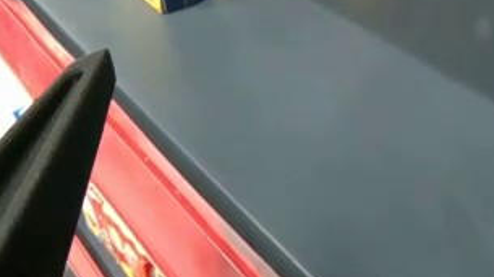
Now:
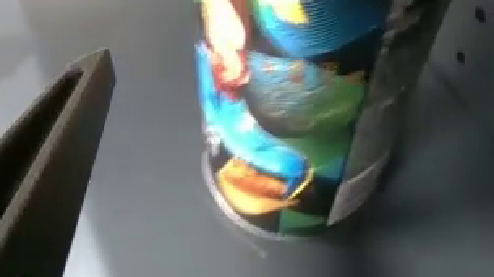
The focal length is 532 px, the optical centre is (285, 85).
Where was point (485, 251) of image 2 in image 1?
out of view
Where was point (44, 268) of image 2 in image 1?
on the gripper
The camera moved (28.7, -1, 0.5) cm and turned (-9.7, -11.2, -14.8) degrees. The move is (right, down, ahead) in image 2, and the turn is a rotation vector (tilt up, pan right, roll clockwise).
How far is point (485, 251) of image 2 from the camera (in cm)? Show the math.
Match in image 1: out of view, so can't triangulate
Depth by eye ≈ 19.7 cm
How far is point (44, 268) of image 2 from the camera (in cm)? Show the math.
Match in image 1: it moves with the camera, so can't triangulate
Depth by eye ≈ 8.4 cm
